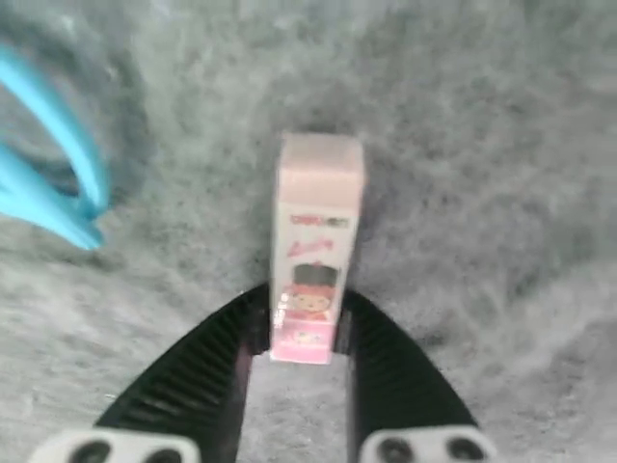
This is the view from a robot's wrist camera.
So how far away from us is the grey mat at [482, 145] in this picture? Answer in centimetres.
approx. 8.6 centimeters
Let me know the depth of point [325, 355]. Answer in centimetres.
approx. 11.8 centimeters
please estimate depth for point [224, 334]
Answer in centimetres.
approx. 10.4 centimeters
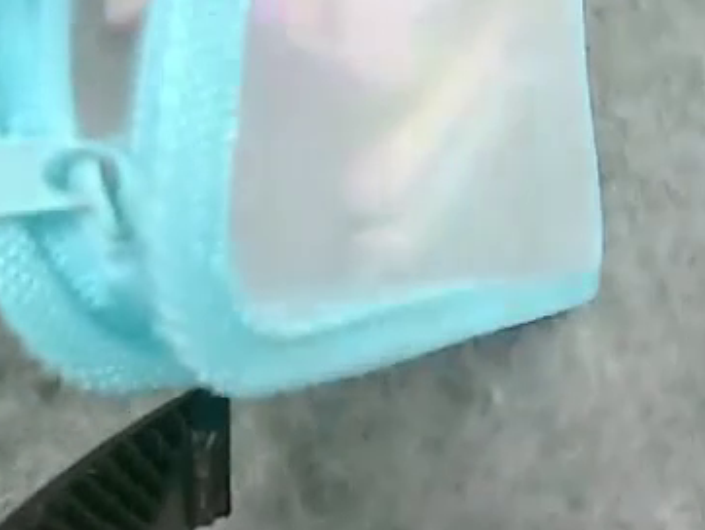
So how far away from us is the pouch at [404, 98] in this picture? Answer in centimetres.
approx. 22.1 centimeters
Let me know the depth of point [431, 490]. Answer in centimetres.
approx. 23.7 centimeters
please estimate depth for point [164, 499]
Answer in centimetres.
approx. 10.6 centimeters
